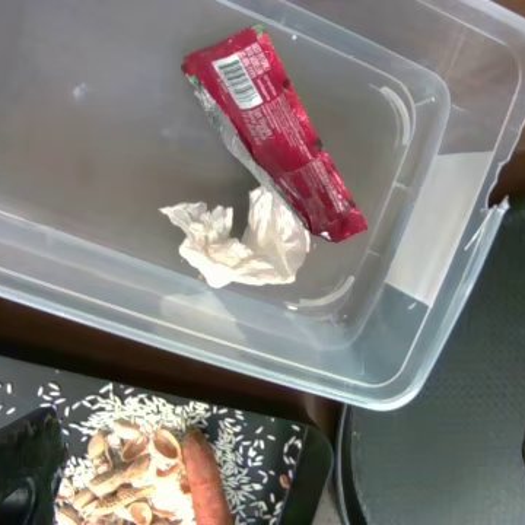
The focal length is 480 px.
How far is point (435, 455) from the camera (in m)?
0.34
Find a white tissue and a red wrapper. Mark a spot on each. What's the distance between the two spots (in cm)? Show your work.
White tissue: pixel (257, 261), depth ≈ 27.3 cm
Red wrapper: pixel (236, 75), depth ≈ 27.0 cm
Offset in the image plane ≈ 10.7 cm
Depth offset = 27.3 − 27.0 = 0.3 cm
Total distance = √(offset in the image plane² + depth offset²) = √(10.7² + 0.3²) = 10.7 cm
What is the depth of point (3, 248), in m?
0.27
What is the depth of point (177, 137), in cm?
28.9
